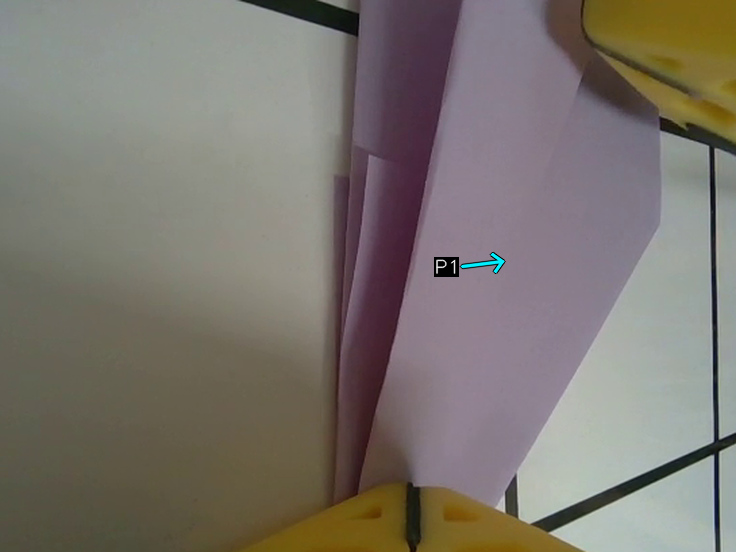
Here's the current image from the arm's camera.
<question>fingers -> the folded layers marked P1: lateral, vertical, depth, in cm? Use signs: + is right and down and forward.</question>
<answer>(1.8, -3.4, 3.6)</answer>
